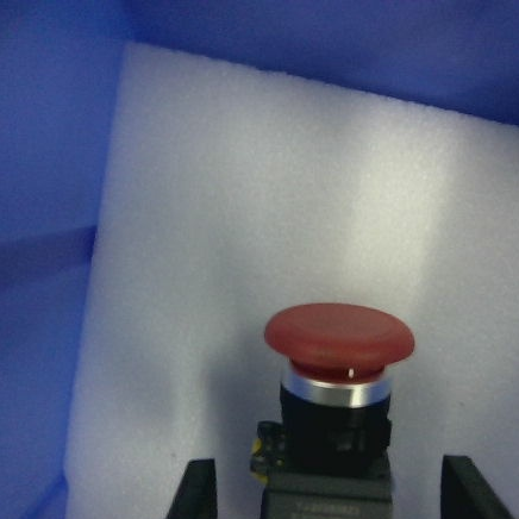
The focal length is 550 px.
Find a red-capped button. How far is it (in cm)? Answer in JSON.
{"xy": [336, 342], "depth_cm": 13.6}
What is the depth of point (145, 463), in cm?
17.8
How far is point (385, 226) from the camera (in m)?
0.161
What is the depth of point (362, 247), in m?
0.163
